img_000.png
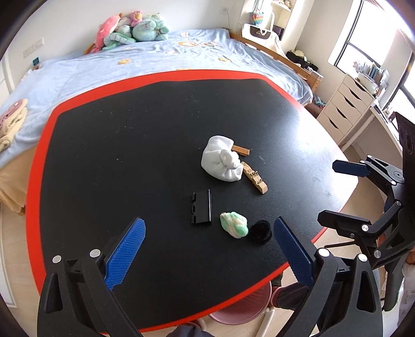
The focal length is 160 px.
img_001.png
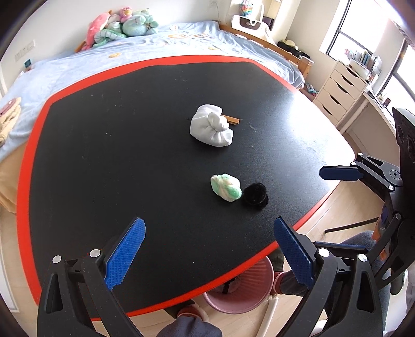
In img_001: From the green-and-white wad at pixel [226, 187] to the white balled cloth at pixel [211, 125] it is 77 millimeters.
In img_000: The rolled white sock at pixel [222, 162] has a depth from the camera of 202 millimeters.
